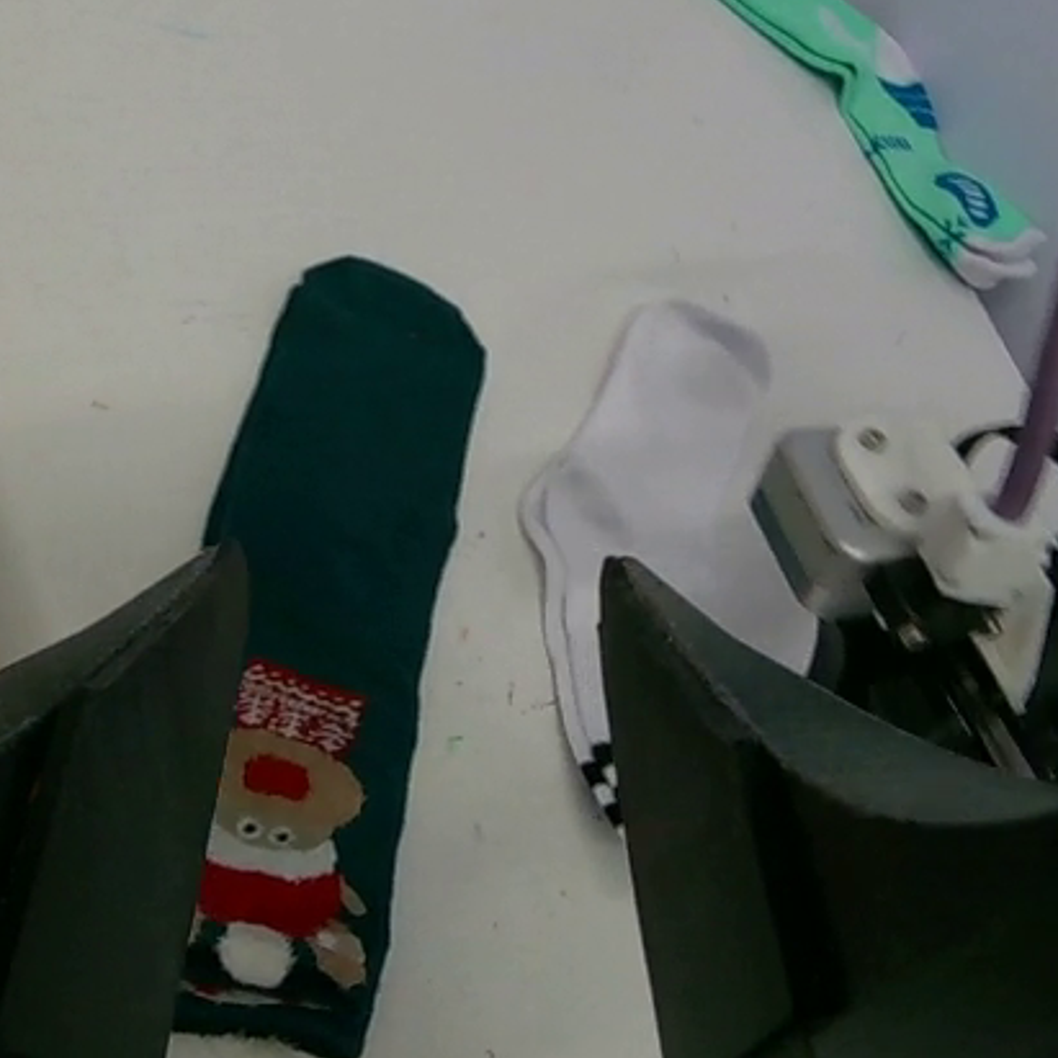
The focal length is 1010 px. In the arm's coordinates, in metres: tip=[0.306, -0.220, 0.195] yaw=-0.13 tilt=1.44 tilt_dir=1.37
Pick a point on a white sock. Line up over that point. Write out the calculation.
White sock: at (644, 480)
Where the gripper would land: (113, 797)
Gap right in the image ≈ 0.201 m
Gap up in the image ≈ 0.160 m
Image right, in the arm's axes = (cos(yaw), sin(yaw)) = (cos(-0.13), sin(-0.13)) = (0.992, -0.130)
Image up, in the arm's axes = (-sin(yaw), cos(yaw)) = (0.130, 0.992)
Move = gap right × image right + gap up × image up = 0.201 × (0.992, -0.130) + 0.160 × (0.130, 0.992) = (0.220, 0.133) m
Target = tip + move = (0.306, -0.220) + (0.220, 0.133) = (0.526, -0.087) m
Length of the move = √(0.220² + 0.133²) = 0.257 m
Lined up before moving (within 0.02 m)? 0.257 ≥ 0.02, so no
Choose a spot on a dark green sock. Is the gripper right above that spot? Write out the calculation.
Dark green sock: at (346, 462)
Where the gripper would land: (113, 797)
Gap right in the image ≈ 0.057 m
Gap up in the image ≈ 0.121 m
Image right, in the arm's axes = (cos(yaw), sin(yaw)) = (cos(-0.13), sin(-0.13)) = (0.992, -0.130)
Image up, in the arm's axes = (-sin(yaw), cos(yaw)) = (0.130, 0.992)
Move = gap right × image right + gap up × image up = 0.057 × (0.992, -0.130) + 0.121 × (0.130, 0.992) = (0.072, 0.113) m
Target = tip + move = (0.306, -0.220) + (0.072, 0.113) = (0.378, -0.107) m
Length of the move = √(0.072² + 0.113²) = 0.134 m
Lined up (within 0.02 m)? 0.134 ≥ 0.02, so no
